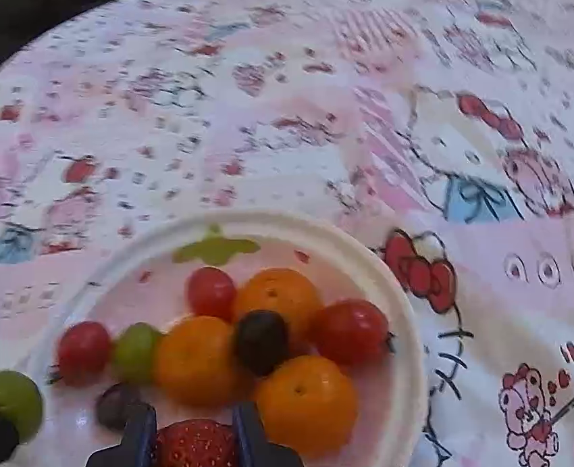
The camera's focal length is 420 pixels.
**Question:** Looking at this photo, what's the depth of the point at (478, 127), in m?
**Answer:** 0.269 meters

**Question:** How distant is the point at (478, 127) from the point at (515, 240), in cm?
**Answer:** 10.0 centimeters

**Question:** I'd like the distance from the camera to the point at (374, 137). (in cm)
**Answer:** 27.1 centimeters

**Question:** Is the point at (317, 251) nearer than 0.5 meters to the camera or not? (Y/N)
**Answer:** Y

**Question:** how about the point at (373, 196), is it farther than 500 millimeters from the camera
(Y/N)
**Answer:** N

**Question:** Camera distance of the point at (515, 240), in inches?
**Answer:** 8.1 inches

